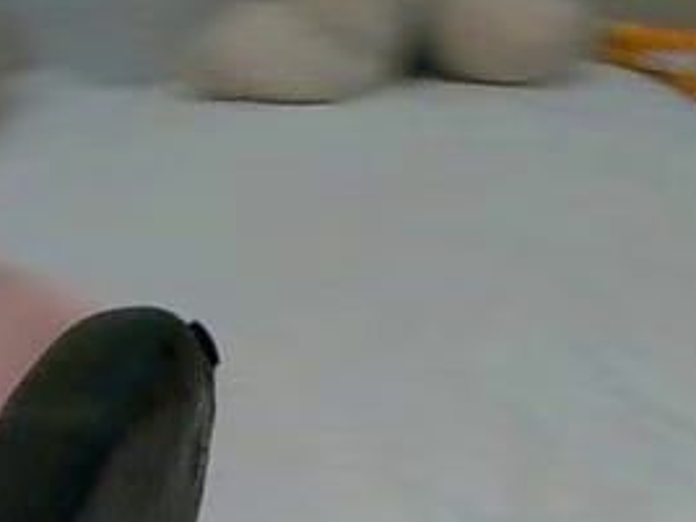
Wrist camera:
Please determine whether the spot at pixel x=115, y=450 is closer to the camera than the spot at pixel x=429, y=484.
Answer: yes
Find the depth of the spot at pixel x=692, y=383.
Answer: around 55.0 cm
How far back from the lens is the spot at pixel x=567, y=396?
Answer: around 54.3 cm
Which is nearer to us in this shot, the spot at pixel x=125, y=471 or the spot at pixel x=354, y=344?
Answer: the spot at pixel x=125, y=471
